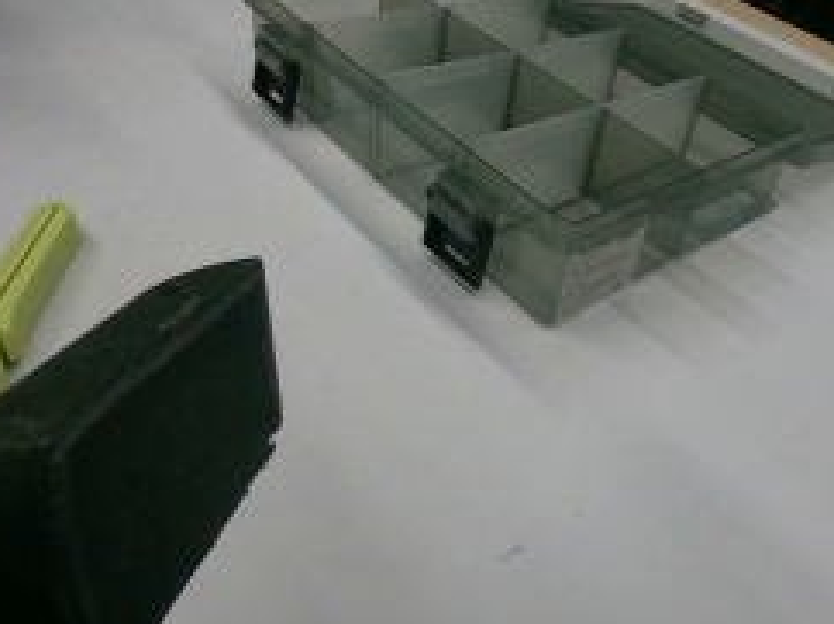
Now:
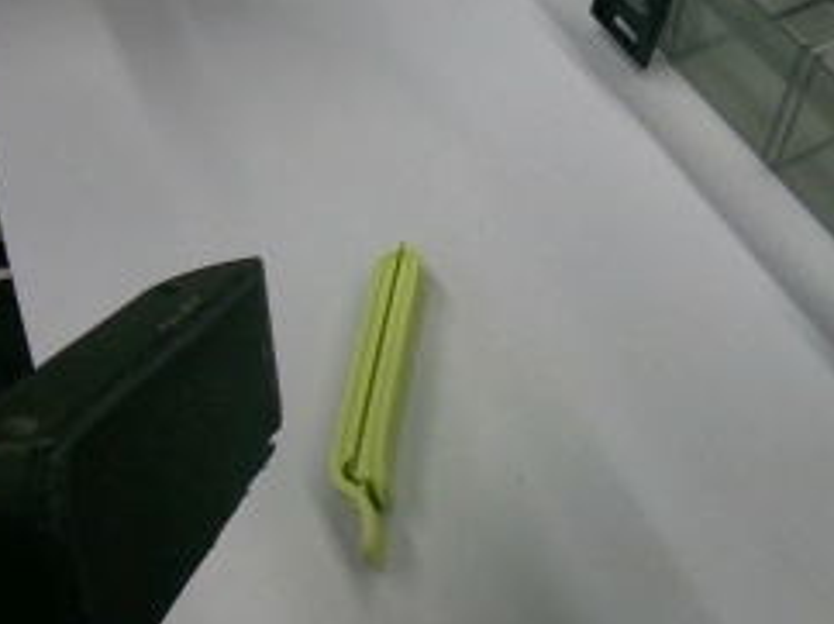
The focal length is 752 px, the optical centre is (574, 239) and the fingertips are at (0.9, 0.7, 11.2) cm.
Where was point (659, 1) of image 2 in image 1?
[292, 68]
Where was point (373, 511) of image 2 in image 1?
[1, 360]
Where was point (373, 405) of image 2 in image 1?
[11, 287]
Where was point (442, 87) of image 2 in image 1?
[120, 129]
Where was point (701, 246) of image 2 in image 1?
[313, 219]
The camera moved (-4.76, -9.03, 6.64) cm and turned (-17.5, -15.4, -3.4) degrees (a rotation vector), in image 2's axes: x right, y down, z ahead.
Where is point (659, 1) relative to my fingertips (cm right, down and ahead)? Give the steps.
Match in image 1: (292, 68)
Lens distortion: small
Without the rotation = (292, 68) rotated by (17.5, 15.4, 3.4) degrees = (505, -193)
Disparity in y = -193 - 1 = -194 px
Pixels from centre = -193 - 239 = -432 px
Depth = (focal length × move down - pixels from centre × move ahead) / disparity = (752 × (-9.03) - (-432) × 6.64) / (-194) = (-6790.56 - (-2868.48)) / (-194) = -3922.08 / (-194) = 20.2 cm
Right of the camera = (x - centre x) × depth / focal length = (659 - 574) × 20.2 / 752 = 2.3 cm
Down from the camera = (y - centre y) × depth / focal length = (1 - 239) × 20.2 / 752 = -6.4 cm
Offset = (right, down, depth) - fingertips = (2.3, -6.4, 20.2) - (0.9, 0.7, 11.2) = (1.4, -7.1, 9.0) cm
Would the fingertips close on that exact spot? no
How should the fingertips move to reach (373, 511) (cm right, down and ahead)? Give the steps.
Match in image 1: (1, 360)
Lens distortion: small
Without the rotation = (1, 360) rotated by (17.5, 15.4, 3.4) degrees = (272, 102)
Disparity in y = 102 - 511 = -409 px
Pixels from centre = 102 - 239 = -137 px
Depth = (focal length × move down - pixels from centre × move ahead) / disparity = (752 × (-9.03) - (-137) × 6.64) / (-409) = (-6790.56 - (-909.68)) / (-409) = -5880.88 / (-409) = 14.4 cm
Right of the camera = (x - centre x) × depth / focal length = (373 - 574) × 14.4 / 752 = -3.8 cm
Down from the camera = (y - centre y) × depth / focal length = (511 - 239) × 14.4 / 752 = 5.2 cm
Offset = (right, down, depth) - fingertips = (-3.8, 5.2, 14.4) - (0.9, 0.7, 11.2) = (-4.7, 4.5, 3.2) cm
Would the fingertips close on that exact spot? no
